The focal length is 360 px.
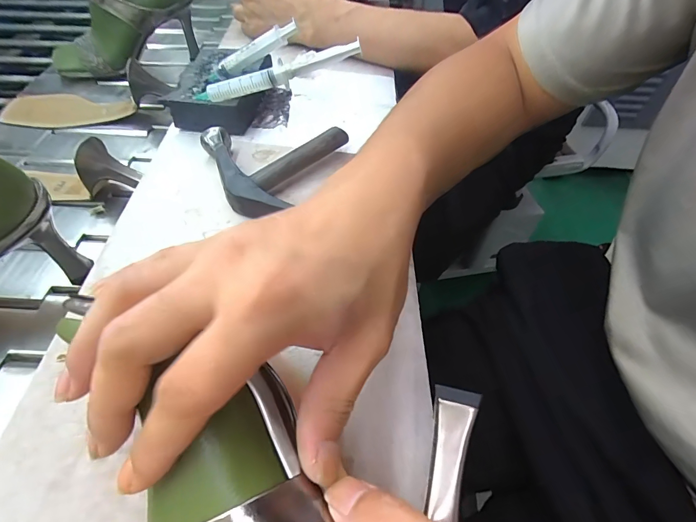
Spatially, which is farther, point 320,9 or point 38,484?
point 320,9

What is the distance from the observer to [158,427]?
5.02 inches

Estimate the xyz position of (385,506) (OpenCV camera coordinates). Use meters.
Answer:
(0.013, 0.089, 0.131)

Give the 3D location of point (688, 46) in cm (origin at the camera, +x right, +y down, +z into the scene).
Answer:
(21.6, -13.6, 23.1)

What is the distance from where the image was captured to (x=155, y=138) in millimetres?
477

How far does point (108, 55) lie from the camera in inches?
21.44

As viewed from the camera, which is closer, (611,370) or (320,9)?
(611,370)

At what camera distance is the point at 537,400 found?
1.035ft

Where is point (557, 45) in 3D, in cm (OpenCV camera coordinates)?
(15.0, -15.4, 26.0)

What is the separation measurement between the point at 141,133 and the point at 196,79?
0.471 ft

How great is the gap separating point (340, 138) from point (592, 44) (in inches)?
8.16

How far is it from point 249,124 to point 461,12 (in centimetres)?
30.5

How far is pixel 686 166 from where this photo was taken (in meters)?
0.233

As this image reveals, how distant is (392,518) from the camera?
12.6cm

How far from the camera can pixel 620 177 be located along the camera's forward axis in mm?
1497

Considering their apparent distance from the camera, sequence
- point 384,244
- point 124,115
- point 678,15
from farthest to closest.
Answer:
point 124,115, point 678,15, point 384,244

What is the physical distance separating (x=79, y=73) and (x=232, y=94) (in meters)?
0.373

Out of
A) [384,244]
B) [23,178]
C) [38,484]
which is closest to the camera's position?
[384,244]

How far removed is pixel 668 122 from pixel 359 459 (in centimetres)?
30.1

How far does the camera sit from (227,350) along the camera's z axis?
12.8 centimetres

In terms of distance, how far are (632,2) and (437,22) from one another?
27.8 cm

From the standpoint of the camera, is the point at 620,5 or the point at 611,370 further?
the point at 611,370

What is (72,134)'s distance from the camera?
47.8 centimetres
